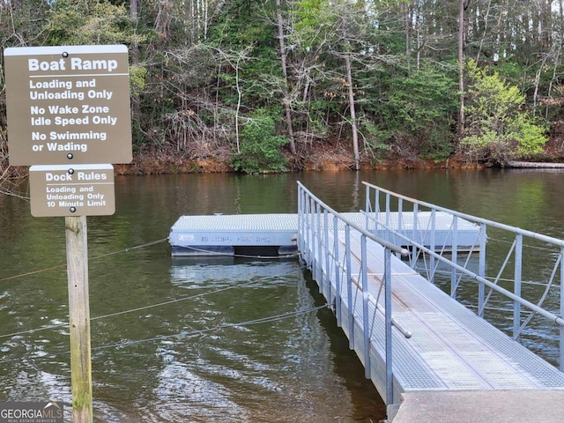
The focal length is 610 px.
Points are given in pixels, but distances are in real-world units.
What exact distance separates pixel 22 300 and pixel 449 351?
6883 millimetres

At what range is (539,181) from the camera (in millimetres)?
28000

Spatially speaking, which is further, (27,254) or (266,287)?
(27,254)

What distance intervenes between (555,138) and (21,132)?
4275cm

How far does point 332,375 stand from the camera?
21.8ft

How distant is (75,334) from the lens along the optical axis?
398 cm

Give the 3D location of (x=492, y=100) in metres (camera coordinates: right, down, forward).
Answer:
(13.26, -7.03, 38.44)

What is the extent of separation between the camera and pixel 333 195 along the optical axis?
22750 mm

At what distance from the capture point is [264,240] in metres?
12.8

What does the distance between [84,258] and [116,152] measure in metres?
0.73

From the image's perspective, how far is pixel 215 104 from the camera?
3769 centimetres

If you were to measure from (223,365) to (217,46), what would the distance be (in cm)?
3238

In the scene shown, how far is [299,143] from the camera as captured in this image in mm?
38812

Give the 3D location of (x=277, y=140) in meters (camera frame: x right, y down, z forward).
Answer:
(-0.29, -4.23, 36.31)

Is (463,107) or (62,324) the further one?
(463,107)

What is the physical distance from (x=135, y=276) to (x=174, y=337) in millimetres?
3501

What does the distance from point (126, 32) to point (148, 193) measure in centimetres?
1318

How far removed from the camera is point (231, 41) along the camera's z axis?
38.4 metres

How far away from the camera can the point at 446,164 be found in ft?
128

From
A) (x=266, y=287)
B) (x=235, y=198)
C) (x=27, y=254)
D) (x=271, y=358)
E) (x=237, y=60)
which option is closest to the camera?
(x=271, y=358)

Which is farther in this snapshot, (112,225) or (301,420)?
(112,225)

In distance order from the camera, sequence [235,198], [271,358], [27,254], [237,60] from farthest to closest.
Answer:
[237,60], [235,198], [27,254], [271,358]

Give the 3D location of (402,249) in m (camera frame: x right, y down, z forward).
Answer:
(0.89, 0.28, 4.50)
